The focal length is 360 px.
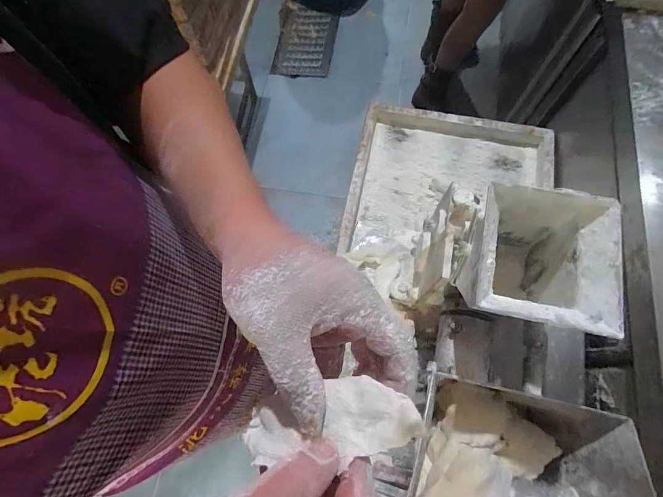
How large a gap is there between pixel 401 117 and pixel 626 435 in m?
0.806

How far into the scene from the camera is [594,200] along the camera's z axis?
1.079ft

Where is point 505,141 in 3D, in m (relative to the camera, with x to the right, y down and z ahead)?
(0.452, -0.278, 0.942)

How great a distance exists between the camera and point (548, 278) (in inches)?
15.18

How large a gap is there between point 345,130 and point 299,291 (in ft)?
5.307

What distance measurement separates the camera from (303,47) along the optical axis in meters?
1.838

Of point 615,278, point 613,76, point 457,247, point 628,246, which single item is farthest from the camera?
point 613,76

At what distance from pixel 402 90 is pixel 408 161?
0.981 metres

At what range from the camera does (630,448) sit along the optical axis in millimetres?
362

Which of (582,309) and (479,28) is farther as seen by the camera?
(479,28)

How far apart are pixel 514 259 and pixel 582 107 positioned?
659 millimetres

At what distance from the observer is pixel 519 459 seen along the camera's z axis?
0.402 metres

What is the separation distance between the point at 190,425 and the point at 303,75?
178.9 centimetres

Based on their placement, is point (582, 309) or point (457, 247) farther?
point (457, 247)

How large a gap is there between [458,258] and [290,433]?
33.3 centimetres

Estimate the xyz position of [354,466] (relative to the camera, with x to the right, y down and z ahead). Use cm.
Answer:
(1.1, 11.0, 18.3)

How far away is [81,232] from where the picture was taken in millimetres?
209

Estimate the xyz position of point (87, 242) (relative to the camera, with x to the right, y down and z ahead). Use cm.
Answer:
(-14.2, -0.3, 21.2)

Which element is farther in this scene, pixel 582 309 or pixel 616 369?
pixel 616 369

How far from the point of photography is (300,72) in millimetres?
1813

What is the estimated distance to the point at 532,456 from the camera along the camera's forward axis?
402 millimetres

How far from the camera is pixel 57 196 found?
195 mm

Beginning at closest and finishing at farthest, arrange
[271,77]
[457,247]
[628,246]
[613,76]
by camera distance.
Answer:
[457,247], [628,246], [613,76], [271,77]
